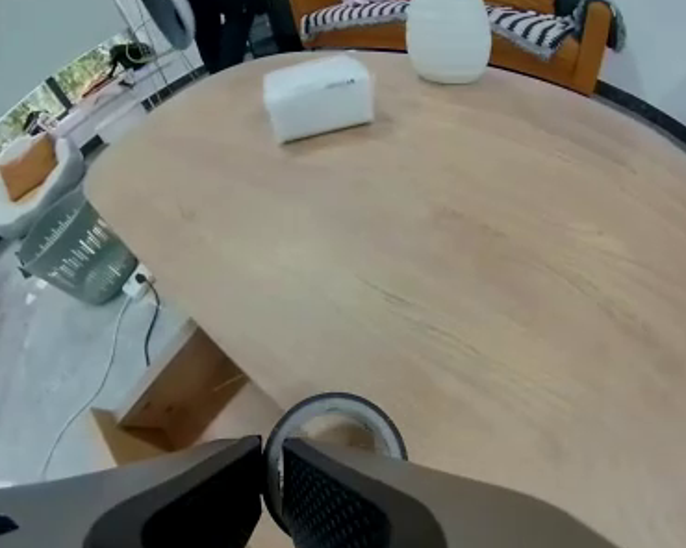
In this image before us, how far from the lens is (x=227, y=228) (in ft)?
0.693

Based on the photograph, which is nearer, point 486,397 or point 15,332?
point 486,397

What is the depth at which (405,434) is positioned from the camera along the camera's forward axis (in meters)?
0.119

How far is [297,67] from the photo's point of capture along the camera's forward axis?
27.0cm

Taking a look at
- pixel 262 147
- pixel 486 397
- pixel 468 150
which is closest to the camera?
pixel 486 397

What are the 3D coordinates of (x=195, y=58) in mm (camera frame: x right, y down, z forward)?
(-1317, -2210, 2187)

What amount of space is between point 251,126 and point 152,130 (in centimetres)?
24.8

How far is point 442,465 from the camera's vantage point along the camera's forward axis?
0.110 m

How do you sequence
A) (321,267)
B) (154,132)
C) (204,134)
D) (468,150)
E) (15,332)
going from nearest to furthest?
(321,267)
(468,150)
(204,134)
(154,132)
(15,332)

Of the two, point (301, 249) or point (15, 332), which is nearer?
point (301, 249)

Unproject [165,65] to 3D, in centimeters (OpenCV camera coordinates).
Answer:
(-152.8, -204.9, 200.0)

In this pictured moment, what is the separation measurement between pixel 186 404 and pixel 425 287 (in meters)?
0.240

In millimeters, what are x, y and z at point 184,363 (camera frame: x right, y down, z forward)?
(-134, 77, 206)

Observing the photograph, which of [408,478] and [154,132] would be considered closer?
[408,478]

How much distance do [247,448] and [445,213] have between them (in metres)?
0.182

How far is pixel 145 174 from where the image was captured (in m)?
0.299

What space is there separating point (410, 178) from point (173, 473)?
22.9 cm

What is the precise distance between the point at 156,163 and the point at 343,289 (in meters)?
0.325

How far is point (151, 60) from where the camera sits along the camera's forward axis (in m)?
1.847

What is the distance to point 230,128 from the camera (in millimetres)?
324

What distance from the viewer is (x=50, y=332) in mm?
724

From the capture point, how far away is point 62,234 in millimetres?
550

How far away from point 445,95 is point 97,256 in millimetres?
1004
